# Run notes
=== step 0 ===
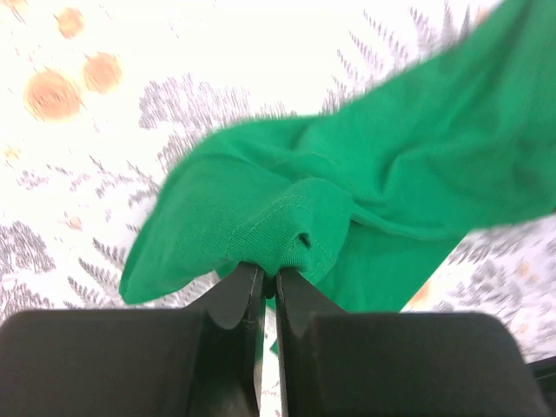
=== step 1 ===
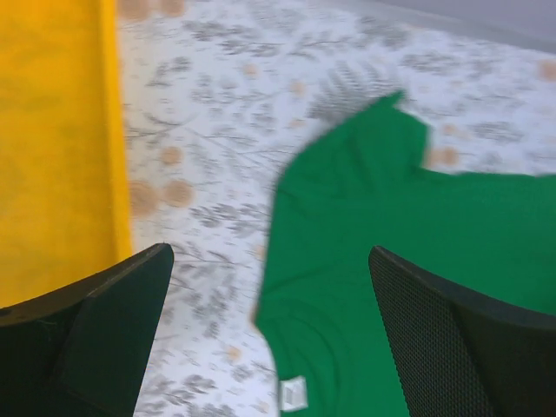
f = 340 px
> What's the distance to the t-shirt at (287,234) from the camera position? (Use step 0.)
12.6 centimetres
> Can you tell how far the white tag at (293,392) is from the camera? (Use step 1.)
37.0 centimetres
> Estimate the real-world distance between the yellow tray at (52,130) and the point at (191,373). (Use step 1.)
26.8 centimetres
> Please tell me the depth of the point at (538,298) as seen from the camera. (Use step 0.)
35.7 centimetres
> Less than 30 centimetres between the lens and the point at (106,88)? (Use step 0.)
yes
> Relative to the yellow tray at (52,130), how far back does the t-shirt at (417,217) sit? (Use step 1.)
13.2 centimetres
